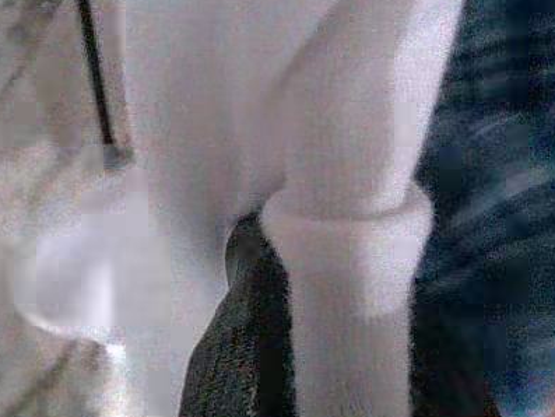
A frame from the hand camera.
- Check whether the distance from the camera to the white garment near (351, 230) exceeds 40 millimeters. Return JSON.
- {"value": true}
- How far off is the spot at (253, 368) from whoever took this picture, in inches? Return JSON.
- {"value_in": 2.4}
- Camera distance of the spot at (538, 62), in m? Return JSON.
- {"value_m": 0.136}
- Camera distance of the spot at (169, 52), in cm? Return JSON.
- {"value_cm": 8.5}
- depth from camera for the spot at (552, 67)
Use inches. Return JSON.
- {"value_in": 5.3}
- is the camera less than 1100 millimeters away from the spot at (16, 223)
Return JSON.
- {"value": true}
